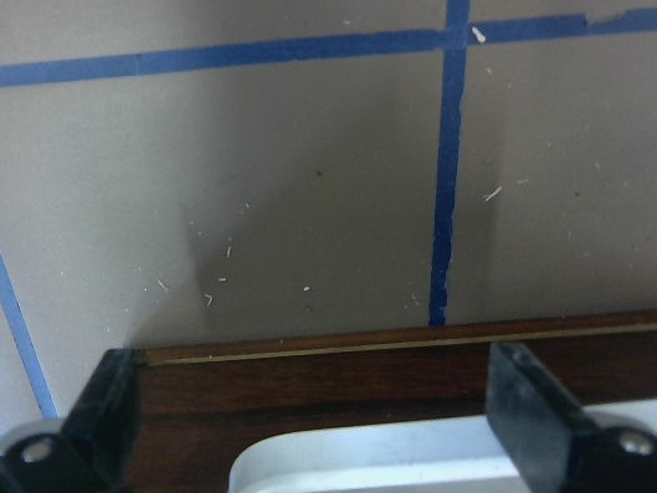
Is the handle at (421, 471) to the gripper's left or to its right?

right

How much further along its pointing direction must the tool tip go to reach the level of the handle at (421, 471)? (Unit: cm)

4.2 centimeters

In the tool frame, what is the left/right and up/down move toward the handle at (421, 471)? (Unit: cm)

right 4.3 centimeters; down 6.7 centimeters

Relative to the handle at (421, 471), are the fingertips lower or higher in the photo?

higher

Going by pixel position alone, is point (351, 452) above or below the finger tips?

below

